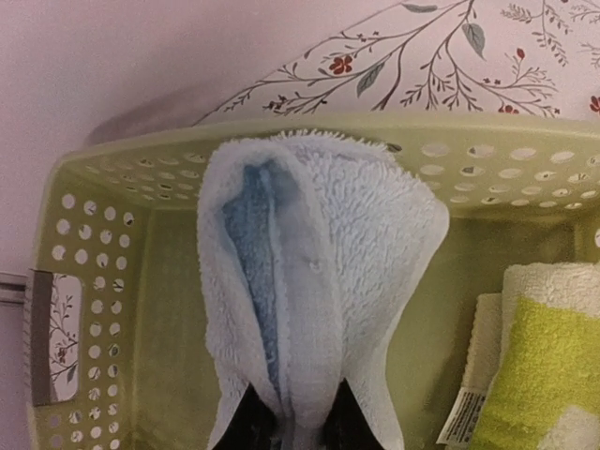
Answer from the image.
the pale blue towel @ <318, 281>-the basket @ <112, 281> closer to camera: The pale blue towel
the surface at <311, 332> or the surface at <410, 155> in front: The surface at <311, 332>
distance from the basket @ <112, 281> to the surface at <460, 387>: 20.4 cm
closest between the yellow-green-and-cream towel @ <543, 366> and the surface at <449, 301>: The yellow-green-and-cream towel @ <543, 366>
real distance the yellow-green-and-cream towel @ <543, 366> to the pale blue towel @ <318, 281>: 9.1 cm
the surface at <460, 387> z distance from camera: 12.5 cm
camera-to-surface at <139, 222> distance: 19.5 cm
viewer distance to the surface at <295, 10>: 17.1 cm
